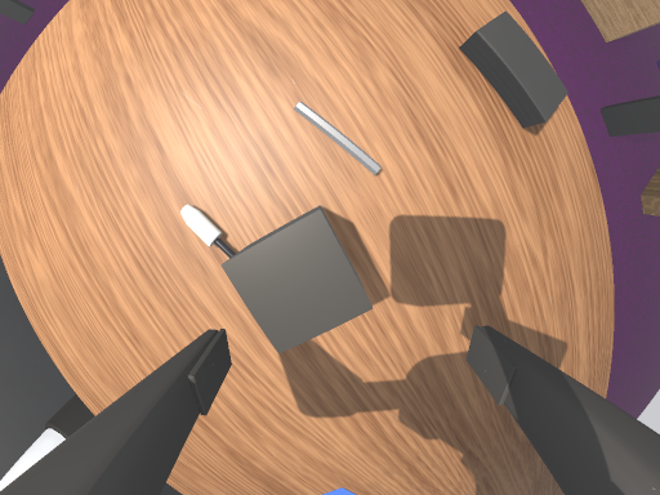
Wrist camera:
The camera is separated from the plug at pixel (205, 228) by 0.129 meters.
The camera's distance to the point at (552, 83) comes out to 0.105 meters.
The point at (142, 4) appears at a camera distance of 0.106 meters.
Relative to the camera, the block at pixel (298, 281) sits at a depth of 0.101 meters.
The real-world distance between the block at pixel (298, 281) and the plug at pixel (205, 228) is approximately 0.062 meters.
Of the point at (587, 365) and the point at (468, 21), the shallower in depth is the point at (468, 21).
